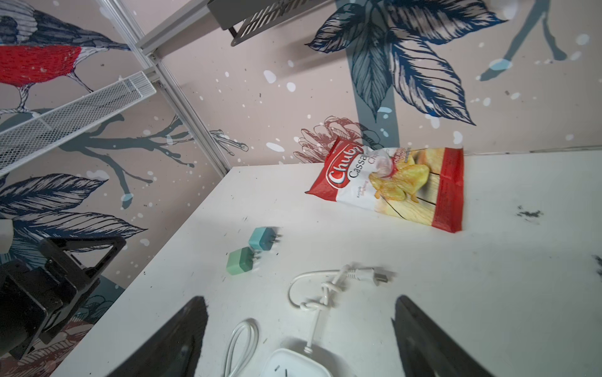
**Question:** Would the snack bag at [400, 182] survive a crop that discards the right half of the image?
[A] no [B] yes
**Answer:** [A] no

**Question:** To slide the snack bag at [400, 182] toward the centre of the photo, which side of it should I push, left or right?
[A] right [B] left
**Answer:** [A] right

